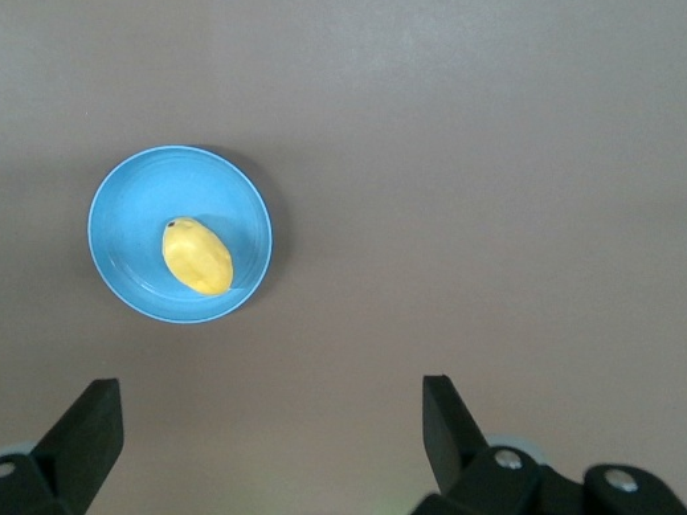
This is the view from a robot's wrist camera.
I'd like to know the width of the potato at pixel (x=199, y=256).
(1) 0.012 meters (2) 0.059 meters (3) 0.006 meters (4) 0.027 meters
2
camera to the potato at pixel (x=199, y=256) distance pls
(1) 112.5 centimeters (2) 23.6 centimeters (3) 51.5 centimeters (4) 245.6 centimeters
3
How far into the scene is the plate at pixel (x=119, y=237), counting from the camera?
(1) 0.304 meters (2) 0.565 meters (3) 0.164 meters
2
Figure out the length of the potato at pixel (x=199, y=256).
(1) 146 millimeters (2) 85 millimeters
2
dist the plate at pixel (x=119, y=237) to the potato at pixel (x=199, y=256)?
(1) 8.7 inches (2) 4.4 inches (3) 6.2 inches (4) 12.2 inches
2
